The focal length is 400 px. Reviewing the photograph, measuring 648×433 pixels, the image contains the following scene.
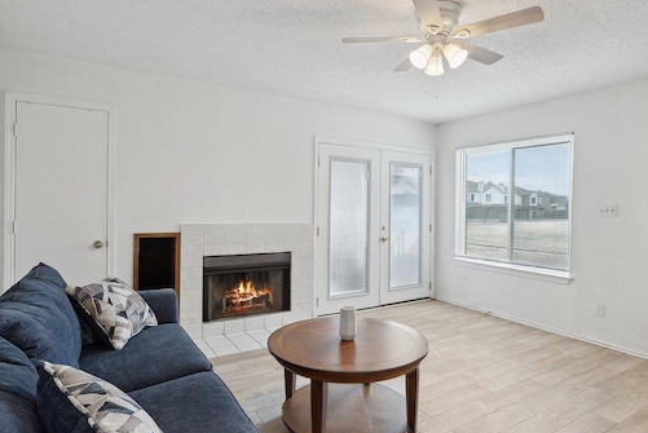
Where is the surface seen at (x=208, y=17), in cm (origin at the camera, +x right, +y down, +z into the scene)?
(-74, -130, 261)

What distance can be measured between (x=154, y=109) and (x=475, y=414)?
3.67m

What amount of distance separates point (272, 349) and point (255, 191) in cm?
231

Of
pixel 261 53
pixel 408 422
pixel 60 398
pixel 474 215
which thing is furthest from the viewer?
pixel 474 215

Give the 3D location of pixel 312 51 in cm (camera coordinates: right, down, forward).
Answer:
(-9, -129, 310)

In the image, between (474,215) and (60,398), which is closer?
(60,398)

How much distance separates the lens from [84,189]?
353 centimetres

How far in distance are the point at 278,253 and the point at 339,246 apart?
2.72 feet

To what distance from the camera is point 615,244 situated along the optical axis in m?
3.79

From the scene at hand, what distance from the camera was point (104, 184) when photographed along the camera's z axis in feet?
11.8

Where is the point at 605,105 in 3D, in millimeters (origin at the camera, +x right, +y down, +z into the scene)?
(2780, -1097, 3836)

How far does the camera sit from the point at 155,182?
3.83m

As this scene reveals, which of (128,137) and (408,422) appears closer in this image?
(408,422)

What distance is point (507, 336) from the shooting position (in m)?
4.14

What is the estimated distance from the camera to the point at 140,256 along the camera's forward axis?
3.78m

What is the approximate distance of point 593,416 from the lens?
2.57 meters

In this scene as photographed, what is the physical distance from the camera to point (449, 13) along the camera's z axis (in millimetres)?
2325

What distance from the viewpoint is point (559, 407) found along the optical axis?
8.81 ft

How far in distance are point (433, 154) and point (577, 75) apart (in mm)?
2317

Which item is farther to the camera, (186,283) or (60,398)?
(186,283)

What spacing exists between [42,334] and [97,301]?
88 cm

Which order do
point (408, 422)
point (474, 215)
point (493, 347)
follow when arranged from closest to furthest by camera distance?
point (408, 422) < point (493, 347) < point (474, 215)

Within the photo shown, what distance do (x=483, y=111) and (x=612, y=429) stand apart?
3.62 meters
